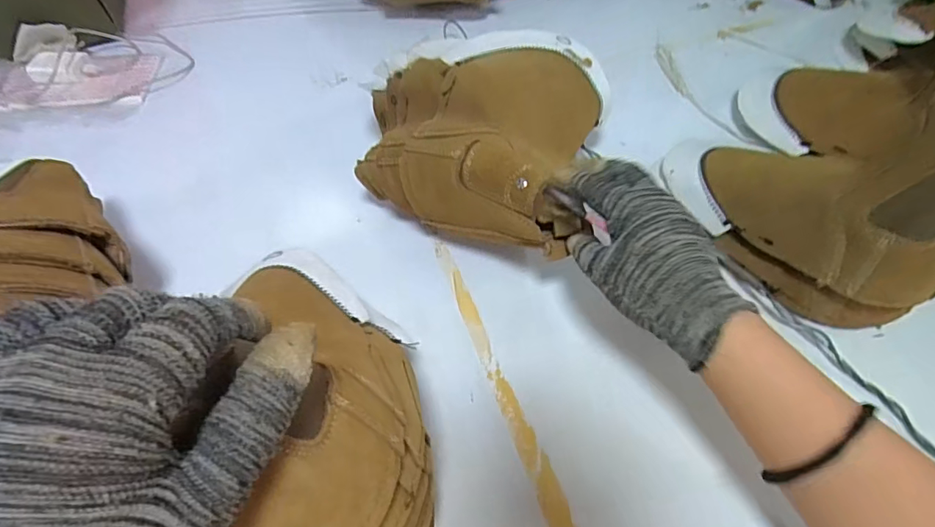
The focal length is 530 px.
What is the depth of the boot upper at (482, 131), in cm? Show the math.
Edge pixels: (372, 89), (587, 137)
Physical size ≈ 20.1 cm
Size in the image = √((587 − 372)² + (137 − 89)²) = 220 px
Depth = focal length × physical size ÷ size in the image = 530 × 20.1 ÷ 220 = 48.4 cm
